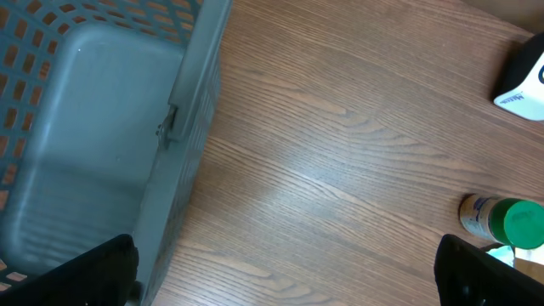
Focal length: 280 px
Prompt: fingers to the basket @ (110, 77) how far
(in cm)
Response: approximately 41.9 centimeters

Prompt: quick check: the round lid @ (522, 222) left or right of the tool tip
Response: right

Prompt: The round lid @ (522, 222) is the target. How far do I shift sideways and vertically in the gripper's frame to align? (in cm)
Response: right 33.3 centimeters / down 17.1 centimeters

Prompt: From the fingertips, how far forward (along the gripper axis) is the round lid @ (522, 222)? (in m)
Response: approximately 0.218 meters

